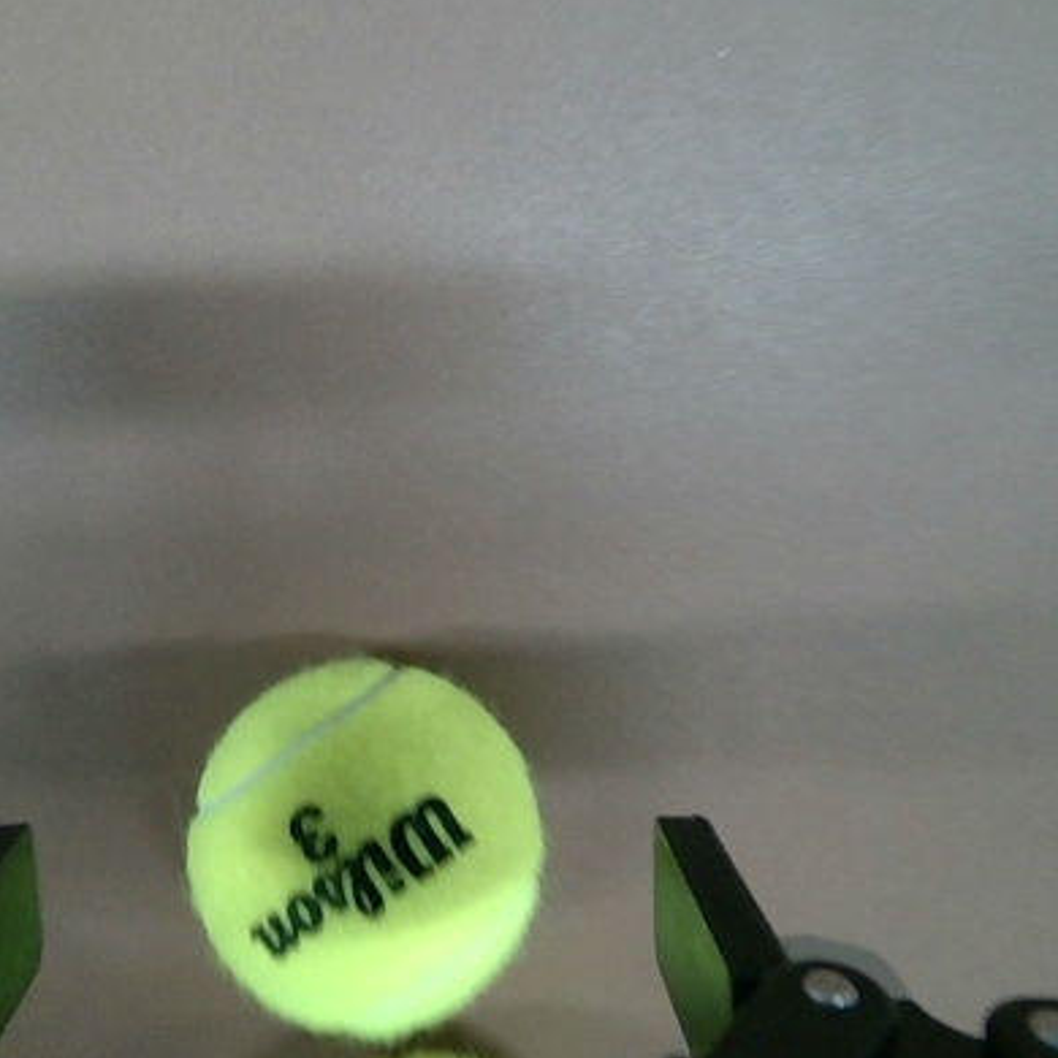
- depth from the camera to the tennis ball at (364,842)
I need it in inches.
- 7 in
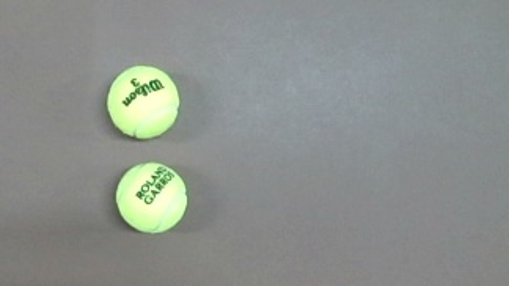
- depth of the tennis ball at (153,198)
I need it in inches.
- 22 in
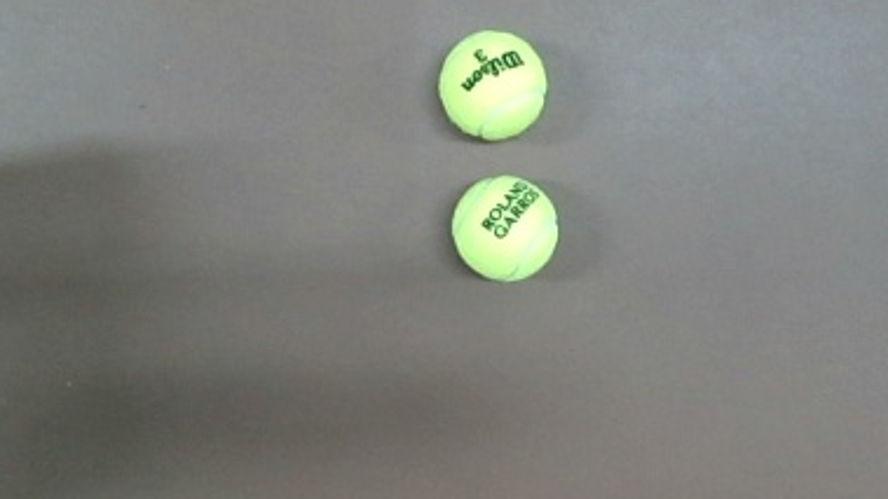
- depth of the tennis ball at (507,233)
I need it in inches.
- 22 in
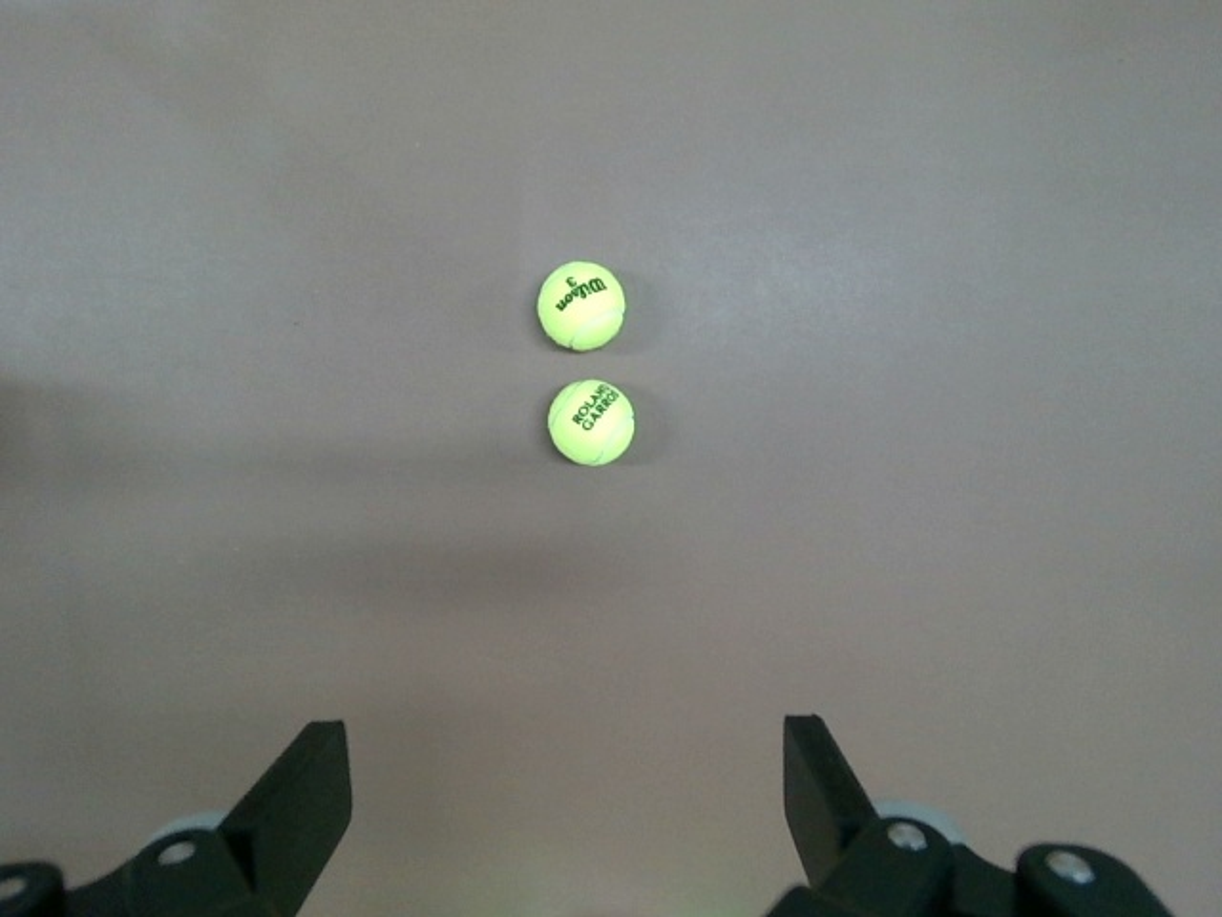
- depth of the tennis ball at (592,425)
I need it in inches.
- 22 in
